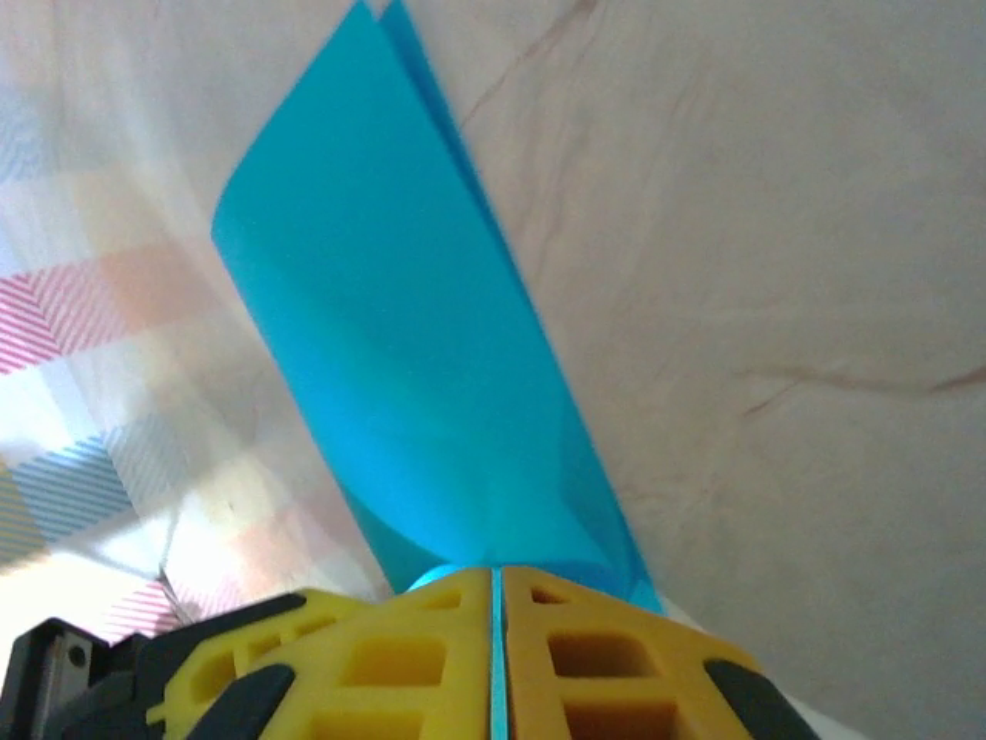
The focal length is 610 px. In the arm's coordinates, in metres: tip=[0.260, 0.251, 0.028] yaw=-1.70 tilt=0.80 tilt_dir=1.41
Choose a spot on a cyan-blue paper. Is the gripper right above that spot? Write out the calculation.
Cyan-blue paper: at (361, 245)
Going straight down, the gripper lands at: (564, 548)
Gap right in the image ≈ -0.048 m
Gap up in the image ≈ 0.045 m
Image right, in the arm's axes = (cos(yaw), sin(yaw)) = (cos(-1.70), sin(-1.70)) = (-0.129, -0.992)
Image up, in the arm's axes = (-sin(yaw), cos(yaw)) = (0.992, -0.129)
Move = gap right × image right + gap up × image up = -0.048 × (-0.129, -0.992) + 0.045 × (0.992, -0.129) = (0.051, 0.042) m
New position = tip + move = (0.260, 0.251) + (0.051, 0.042) = (0.311, 0.293) m
Distance to move = √(0.051² + 0.042²) = 0.066 m
Lined up (within 0.02 m)? 0.066 ≥ 0.02, so no
